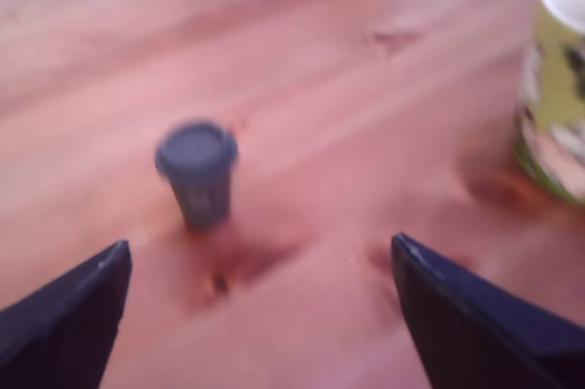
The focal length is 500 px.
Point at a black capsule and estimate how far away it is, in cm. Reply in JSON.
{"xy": [198, 171], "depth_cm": 20.2}
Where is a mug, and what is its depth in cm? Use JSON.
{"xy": [558, 86], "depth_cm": 20.5}
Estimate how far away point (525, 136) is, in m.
0.236
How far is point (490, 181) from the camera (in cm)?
24.0
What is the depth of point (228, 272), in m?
0.212
